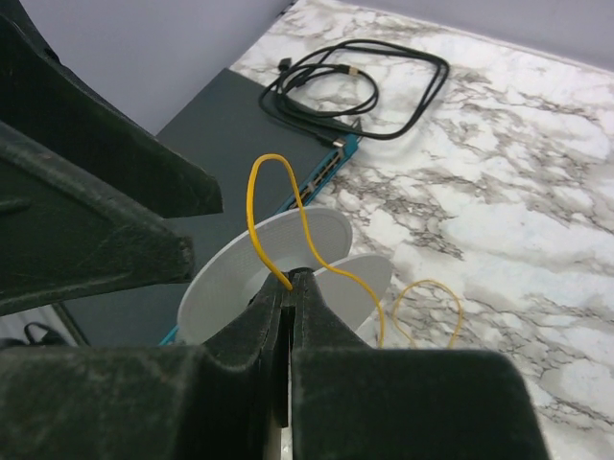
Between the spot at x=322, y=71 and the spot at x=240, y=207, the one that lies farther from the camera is the spot at x=322, y=71.
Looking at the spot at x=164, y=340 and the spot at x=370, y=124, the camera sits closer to the spot at x=164, y=340.
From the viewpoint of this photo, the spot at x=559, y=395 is 14 inches away.
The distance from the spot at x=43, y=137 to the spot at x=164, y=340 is 15 inches.
